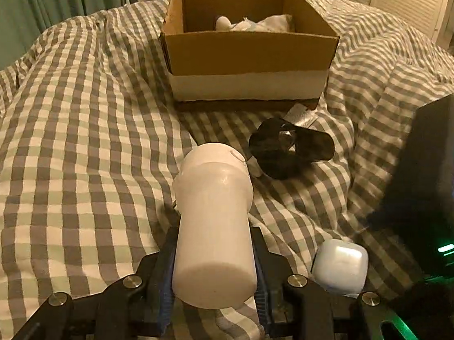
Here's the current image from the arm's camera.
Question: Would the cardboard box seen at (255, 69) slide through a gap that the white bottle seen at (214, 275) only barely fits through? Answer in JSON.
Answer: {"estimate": "no"}

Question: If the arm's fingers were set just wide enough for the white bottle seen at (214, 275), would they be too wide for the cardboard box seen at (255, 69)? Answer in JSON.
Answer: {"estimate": "no"}

